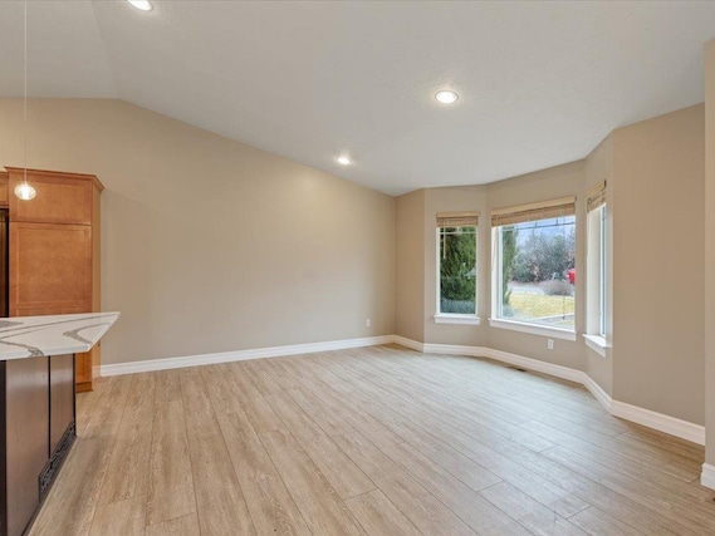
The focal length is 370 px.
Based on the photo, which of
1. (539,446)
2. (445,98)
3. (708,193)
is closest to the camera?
(708,193)

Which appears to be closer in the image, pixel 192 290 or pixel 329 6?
pixel 329 6

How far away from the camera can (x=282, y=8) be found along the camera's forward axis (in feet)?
8.19

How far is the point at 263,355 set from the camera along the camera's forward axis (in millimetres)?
5291

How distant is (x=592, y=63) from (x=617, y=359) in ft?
7.92

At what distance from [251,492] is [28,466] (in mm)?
1116

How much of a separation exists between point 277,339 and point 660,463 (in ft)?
14.5

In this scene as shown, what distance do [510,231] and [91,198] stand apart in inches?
197

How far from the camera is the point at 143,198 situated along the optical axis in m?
4.66

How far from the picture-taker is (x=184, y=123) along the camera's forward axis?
16.0 ft

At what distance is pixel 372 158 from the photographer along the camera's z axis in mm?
4808

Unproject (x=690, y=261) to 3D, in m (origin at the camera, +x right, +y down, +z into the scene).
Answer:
(2.55, -0.05, 2.70)

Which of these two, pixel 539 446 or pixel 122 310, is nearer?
pixel 539 446

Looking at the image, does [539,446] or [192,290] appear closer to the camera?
[539,446]

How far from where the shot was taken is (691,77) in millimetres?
2375

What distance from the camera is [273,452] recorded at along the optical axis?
263 centimetres

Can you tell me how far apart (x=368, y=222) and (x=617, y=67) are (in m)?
4.07

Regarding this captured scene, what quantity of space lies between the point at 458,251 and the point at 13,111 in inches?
222

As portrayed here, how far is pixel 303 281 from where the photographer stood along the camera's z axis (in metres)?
5.60

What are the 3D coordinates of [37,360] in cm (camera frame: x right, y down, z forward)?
(-177, 52, 212)

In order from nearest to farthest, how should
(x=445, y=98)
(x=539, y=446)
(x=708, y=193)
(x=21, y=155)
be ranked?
(x=708, y=193)
(x=539, y=446)
(x=445, y=98)
(x=21, y=155)

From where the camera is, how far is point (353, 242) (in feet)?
19.6

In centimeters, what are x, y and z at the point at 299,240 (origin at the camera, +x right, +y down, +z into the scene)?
(-86, -42, 557)
